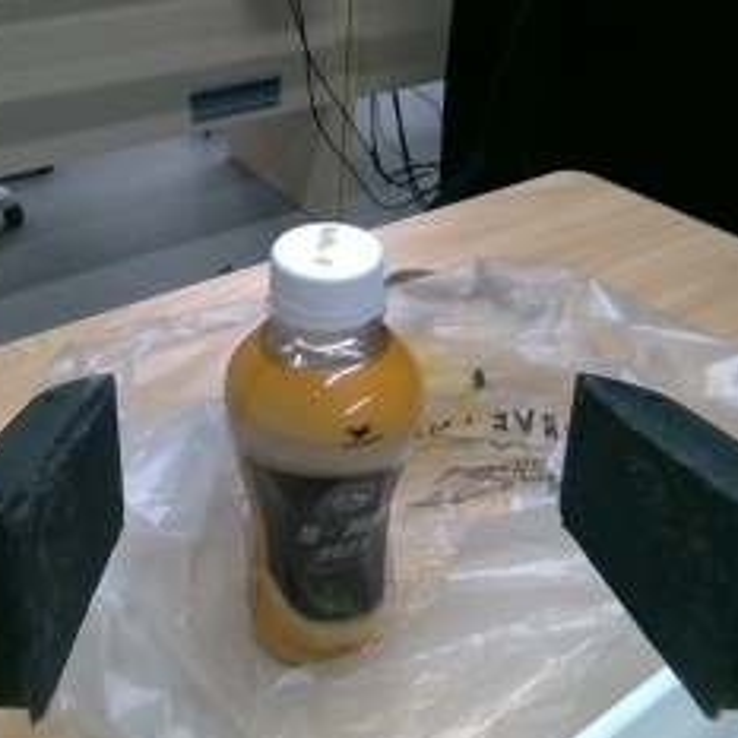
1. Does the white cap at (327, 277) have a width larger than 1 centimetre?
Yes.
